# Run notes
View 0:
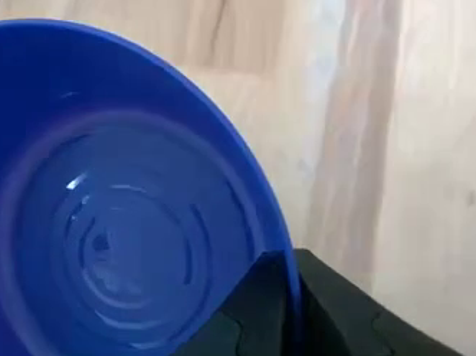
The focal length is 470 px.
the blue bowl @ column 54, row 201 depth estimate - 15.2 centimeters
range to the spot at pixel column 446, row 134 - 17.8 centimeters
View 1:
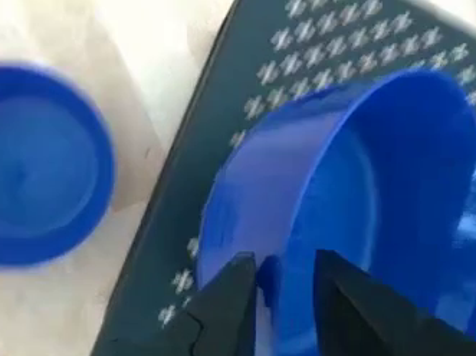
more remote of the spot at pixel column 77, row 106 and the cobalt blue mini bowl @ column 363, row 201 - The spot at pixel column 77, row 106
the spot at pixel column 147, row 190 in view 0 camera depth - 14.8 centimeters
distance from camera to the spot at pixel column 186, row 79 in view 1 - 33.3 centimeters
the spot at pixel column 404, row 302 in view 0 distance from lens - 16.3 centimeters
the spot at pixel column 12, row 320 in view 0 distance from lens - 15.2 centimeters
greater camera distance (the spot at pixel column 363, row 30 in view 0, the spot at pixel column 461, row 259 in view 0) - The spot at pixel column 363, row 30 in view 0
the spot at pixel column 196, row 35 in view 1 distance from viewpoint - 33.3 centimeters
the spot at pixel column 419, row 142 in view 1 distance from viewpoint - 16.1 centimeters
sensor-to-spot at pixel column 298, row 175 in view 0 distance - 17.8 centimeters
